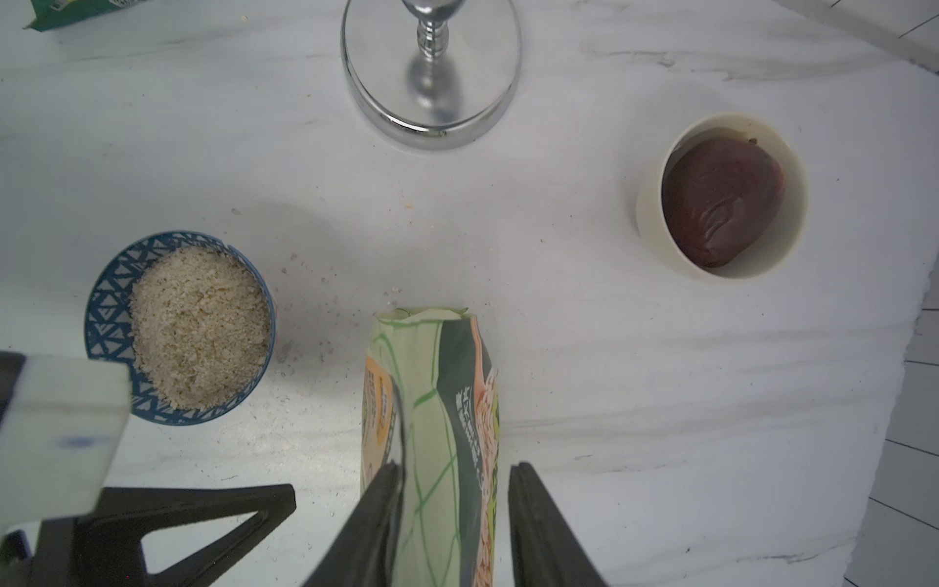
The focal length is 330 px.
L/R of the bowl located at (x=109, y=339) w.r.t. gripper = left
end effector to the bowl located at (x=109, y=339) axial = 11.3 centimetres
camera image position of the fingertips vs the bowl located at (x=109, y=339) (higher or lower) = lower
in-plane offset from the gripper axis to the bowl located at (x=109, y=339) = left by 22.7 centimetres / down by 3.2 centimetres
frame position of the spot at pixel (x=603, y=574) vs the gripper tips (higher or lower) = lower
